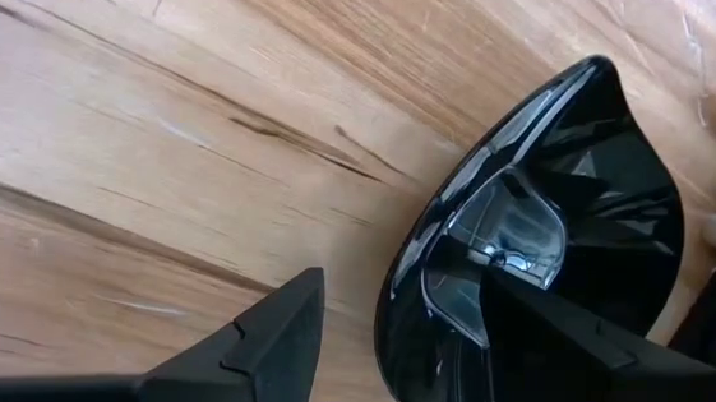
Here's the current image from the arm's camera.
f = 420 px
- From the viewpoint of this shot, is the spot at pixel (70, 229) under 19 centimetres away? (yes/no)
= yes
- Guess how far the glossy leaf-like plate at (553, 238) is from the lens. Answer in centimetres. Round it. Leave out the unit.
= 11
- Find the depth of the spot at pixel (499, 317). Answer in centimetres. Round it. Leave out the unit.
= 9
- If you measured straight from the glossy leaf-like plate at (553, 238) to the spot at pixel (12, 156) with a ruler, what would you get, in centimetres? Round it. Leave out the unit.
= 12
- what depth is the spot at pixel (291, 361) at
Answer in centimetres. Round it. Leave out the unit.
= 8
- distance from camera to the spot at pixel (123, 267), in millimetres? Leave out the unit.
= 95
